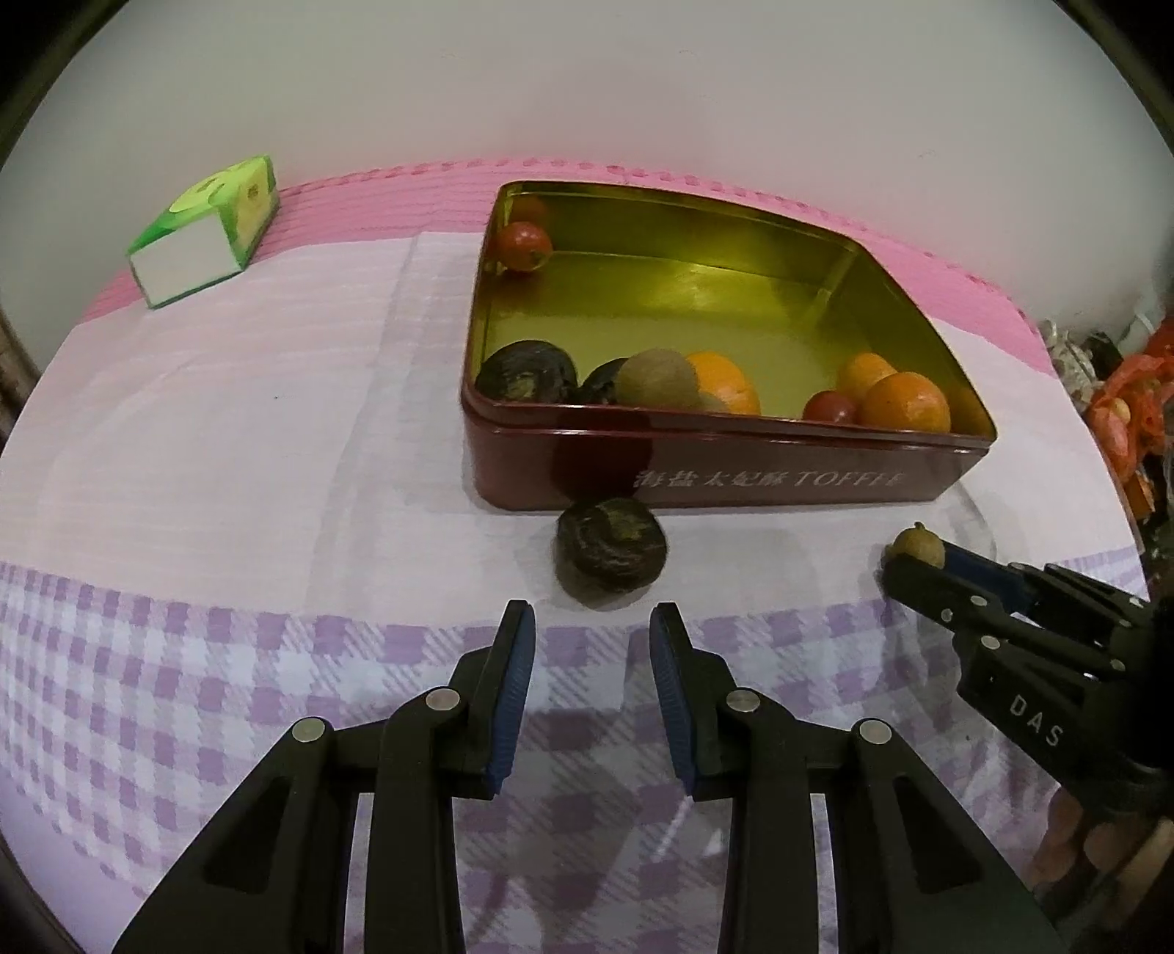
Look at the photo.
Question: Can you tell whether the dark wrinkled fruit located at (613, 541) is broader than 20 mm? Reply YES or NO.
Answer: YES

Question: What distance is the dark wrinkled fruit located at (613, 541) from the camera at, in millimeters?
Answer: 128 mm

